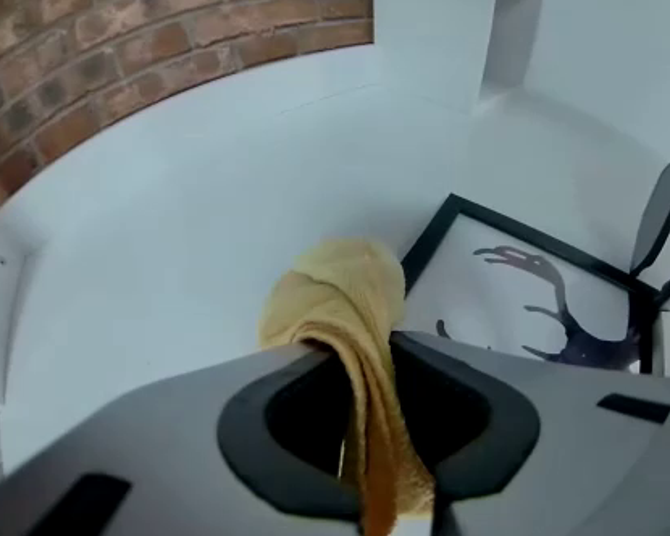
how far away is the cloth at (339, 302) from the camera in this shot
Answer in a sentence.
It's roughly 10.5 cm from the lens.
how far away is the spot at (386, 54) from the camera in this shot
Answer in a sentence.
It's roughly 33.4 cm from the lens.
how far away is the spot at (535, 29) from the camera in this shot
Answer in a sentence.
It's roughly 24.1 cm from the lens.
how far away is the spot at (180, 181) from the camera in this shot
Answer in a sentence.
It's roughly 26.1 cm from the lens.
how far away is the spot at (263, 125) from the camera in this shot
Answer in a sentence.
It's roughly 32.0 cm from the lens.
